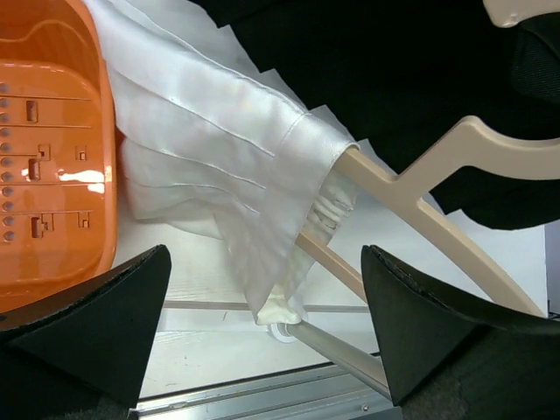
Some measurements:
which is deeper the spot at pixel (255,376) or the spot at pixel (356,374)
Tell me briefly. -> That's the spot at pixel (255,376).
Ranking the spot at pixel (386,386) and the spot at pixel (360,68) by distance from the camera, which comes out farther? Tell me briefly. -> The spot at pixel (360,68) is more distant.
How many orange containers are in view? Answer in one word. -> One
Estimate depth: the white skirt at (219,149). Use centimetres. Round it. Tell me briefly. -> About 22 centimetres from the camera.
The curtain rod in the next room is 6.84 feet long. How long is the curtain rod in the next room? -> The curtain rod in the next room is 6.84 feet long.
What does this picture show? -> A shiny white piece of clothing lies on a beige plastic hanger, with an orange plastic container on the left, black cloth at the top right, and two dark gripper fingers at the bottom.
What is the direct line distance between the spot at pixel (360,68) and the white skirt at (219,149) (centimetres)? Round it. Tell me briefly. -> They're about 21 centimetres apart.
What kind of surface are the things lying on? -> They are lying on a white surface with a metal strip along its lower edge.
